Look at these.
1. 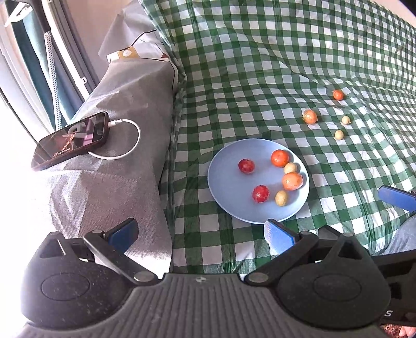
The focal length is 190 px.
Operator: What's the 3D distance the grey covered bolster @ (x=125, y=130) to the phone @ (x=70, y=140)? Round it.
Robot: 9 cm
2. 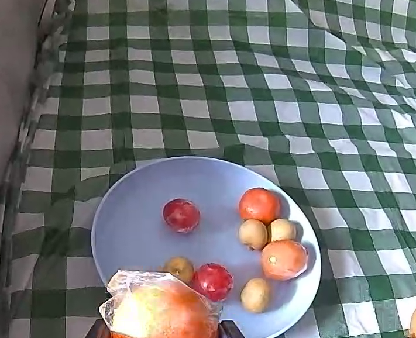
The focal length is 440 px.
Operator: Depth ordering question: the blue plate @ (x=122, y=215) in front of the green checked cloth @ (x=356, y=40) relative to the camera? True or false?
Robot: True
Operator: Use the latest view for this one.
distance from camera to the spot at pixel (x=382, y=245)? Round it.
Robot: 42 cm
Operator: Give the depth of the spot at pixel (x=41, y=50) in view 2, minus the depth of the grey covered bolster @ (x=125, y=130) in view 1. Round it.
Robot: 24 cm
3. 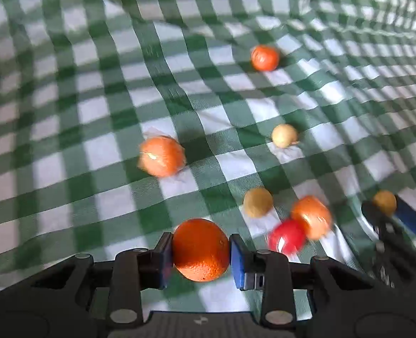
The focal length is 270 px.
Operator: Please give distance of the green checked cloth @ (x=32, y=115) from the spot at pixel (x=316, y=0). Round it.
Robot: 53 cm
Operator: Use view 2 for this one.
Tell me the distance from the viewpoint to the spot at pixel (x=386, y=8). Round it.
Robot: 71 cm
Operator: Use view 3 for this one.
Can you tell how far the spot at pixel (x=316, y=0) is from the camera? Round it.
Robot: 42 cm
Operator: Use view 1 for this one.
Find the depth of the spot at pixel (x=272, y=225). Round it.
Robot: 12 cm
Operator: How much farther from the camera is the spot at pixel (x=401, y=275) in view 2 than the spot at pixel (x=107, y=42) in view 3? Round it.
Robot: 9 cm
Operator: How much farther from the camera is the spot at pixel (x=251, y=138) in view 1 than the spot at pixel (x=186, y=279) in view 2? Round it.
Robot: 8 cm
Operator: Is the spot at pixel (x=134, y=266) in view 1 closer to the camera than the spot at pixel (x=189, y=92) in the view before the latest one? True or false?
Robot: True
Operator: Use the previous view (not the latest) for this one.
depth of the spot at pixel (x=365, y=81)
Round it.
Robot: 65 cm
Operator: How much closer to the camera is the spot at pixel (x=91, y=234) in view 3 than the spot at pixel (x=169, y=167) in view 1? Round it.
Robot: 19 cm
